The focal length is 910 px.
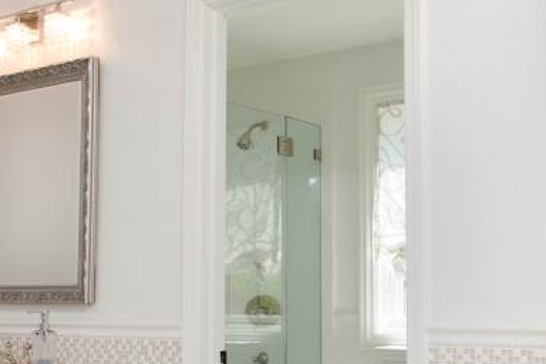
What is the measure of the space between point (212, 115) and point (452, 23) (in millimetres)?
898

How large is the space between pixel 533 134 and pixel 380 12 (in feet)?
6.49

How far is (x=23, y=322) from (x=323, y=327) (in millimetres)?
1653

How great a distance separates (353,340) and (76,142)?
6.04 feet

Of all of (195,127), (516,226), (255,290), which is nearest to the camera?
(516,226)

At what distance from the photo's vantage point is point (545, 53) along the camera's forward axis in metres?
2.28

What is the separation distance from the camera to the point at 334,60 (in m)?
4.73

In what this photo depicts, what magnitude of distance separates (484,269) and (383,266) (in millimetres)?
2147

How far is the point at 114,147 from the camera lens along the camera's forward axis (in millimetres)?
3189

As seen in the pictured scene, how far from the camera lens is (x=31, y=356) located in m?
3.22

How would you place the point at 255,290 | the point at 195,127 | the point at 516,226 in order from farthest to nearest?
the point at 255,290 → the point at 195,127 → the point at 516,226

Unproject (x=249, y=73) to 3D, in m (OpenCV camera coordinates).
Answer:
(-0.12, -0.60, 5.07)

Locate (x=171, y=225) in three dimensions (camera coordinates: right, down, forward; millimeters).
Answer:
(-328, 142, 2997)

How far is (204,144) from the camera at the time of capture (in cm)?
297

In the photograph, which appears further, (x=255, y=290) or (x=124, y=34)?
(x=255, y=290)

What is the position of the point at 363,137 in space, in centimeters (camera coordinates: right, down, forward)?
(46, -22, 458)

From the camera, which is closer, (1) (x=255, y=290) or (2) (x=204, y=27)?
(2) (x=204, y=27)

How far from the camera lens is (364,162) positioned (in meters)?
4.55

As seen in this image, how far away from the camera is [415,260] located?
2.41 meters

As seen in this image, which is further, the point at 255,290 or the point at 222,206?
the point at 255,290

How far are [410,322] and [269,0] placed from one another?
115 centimetres

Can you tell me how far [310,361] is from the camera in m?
4.42

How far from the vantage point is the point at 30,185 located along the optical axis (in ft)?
11.1
